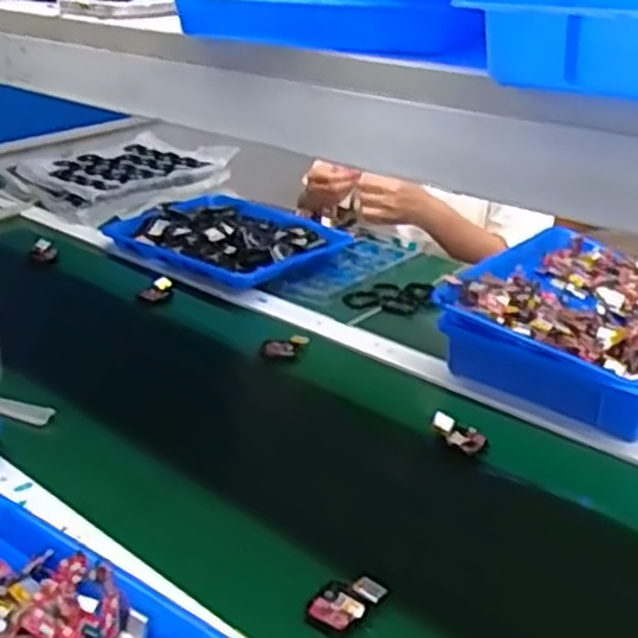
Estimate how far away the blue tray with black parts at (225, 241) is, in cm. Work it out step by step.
Edge pixels: (102, 229), (350, 243)
True size ≈ 38.6 cm
Size in the image = √((350 - 102)² + (243 - 229)²) = 248 px
Focal length ≈ 850 px
Depth = focal length × true size / size in the image = 850 × 38.6 / 248 = 132.3 cm
